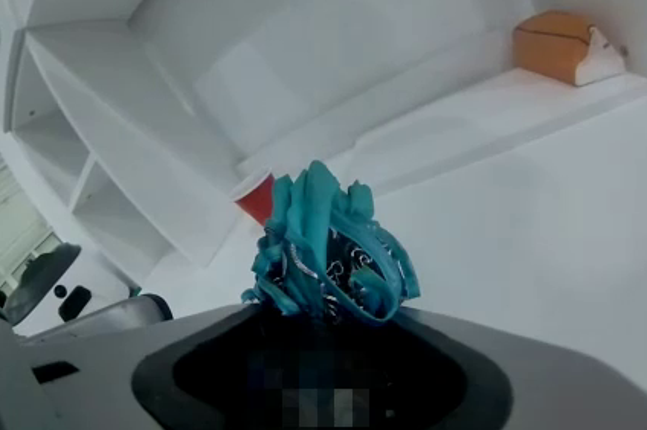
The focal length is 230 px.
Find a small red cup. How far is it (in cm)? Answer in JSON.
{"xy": [255, 192], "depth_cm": 28.9}
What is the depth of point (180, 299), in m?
0.33
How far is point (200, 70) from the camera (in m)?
0.42
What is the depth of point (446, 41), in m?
0.33
